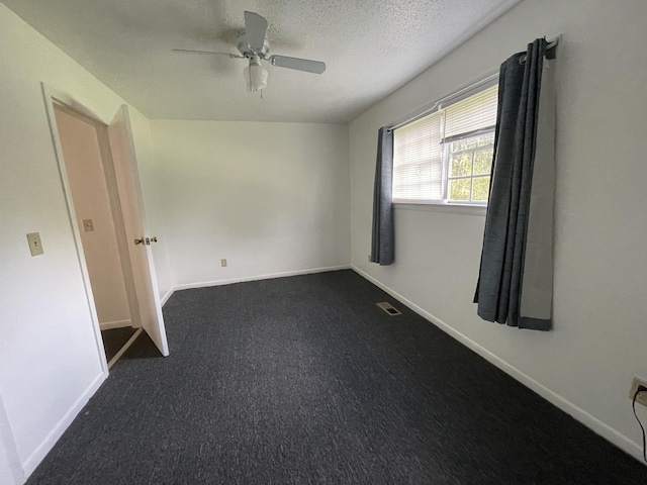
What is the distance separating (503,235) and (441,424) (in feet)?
3.72

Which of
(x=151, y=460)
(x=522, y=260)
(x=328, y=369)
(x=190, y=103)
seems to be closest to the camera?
(x=151, y=460)

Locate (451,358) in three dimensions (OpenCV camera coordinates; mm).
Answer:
(975, 882, 1908)

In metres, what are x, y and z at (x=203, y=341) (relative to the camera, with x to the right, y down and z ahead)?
(-1.07, 0.88, 2.24)

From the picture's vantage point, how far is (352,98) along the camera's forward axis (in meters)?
2.78

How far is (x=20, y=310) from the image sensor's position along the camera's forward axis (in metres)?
1.22

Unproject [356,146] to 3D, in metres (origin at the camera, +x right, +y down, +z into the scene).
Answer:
(0.48, -1.40, 3.64)

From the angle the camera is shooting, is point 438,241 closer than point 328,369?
No

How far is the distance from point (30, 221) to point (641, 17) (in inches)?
116

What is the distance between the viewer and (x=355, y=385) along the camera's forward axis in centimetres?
168

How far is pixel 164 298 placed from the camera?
10.2 ft

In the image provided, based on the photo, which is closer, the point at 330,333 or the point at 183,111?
the point at 330,333

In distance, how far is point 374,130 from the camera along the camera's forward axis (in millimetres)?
3117

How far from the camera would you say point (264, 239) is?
376 centimetres

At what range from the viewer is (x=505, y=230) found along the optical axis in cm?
150

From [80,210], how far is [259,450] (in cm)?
247

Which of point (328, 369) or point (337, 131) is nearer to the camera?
point (328, 369)

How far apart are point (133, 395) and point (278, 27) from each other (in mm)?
2531

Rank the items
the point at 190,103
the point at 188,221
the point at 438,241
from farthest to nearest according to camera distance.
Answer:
the point at 188,221 → the point at 190,103 → the point at 438,241

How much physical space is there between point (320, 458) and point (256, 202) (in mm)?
3079

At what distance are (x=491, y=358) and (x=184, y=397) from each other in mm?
2136

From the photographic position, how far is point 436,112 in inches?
85.4

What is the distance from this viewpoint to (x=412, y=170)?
2586mm
